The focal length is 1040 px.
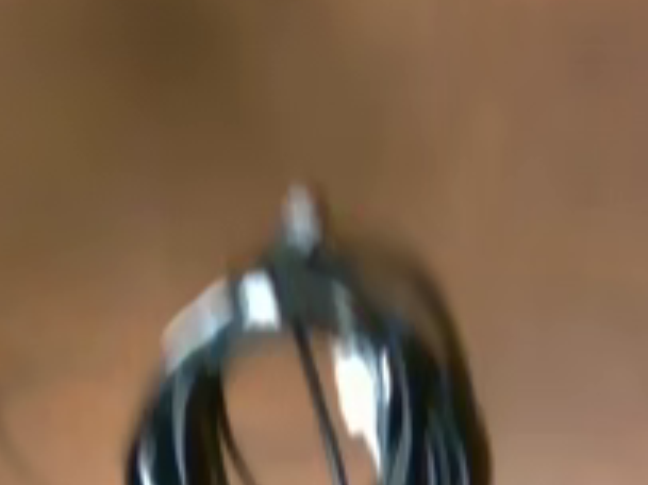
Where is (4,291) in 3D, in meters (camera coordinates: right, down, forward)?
(-0.157, 0.024, 0.493)

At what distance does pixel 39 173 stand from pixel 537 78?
24.0 cm

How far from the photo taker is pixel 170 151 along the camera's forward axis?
1.516ft

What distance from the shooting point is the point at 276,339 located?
0.41 meters

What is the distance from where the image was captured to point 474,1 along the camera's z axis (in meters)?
0.41

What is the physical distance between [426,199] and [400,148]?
24 mm

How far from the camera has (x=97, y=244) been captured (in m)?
0.47

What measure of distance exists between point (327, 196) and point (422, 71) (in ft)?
0.19

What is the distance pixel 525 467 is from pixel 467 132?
122 mm

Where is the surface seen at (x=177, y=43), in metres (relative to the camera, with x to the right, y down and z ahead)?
(-0.068, -0.089, 0.476)

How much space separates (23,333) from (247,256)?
12.7cm

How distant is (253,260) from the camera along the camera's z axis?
1.397 feet

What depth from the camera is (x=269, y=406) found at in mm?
404

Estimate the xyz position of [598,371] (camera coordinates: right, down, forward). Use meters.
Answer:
(0.086, 0.043, 0.350)

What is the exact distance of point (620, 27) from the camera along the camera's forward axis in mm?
378

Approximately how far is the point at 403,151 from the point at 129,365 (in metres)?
0.15

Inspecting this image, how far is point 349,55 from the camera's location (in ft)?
1.41

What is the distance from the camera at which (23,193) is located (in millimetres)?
502
